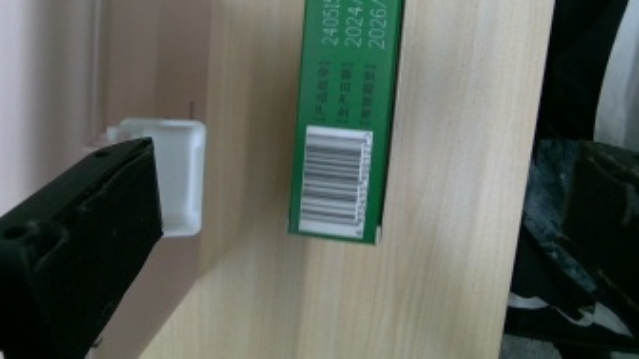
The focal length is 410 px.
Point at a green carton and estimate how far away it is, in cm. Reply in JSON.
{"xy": [352, 84], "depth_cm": 11.8}
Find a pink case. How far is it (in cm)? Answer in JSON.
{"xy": [18, 46], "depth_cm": 12.1}
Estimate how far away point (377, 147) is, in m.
0.12
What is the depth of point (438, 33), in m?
0.25
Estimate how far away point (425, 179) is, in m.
0.26
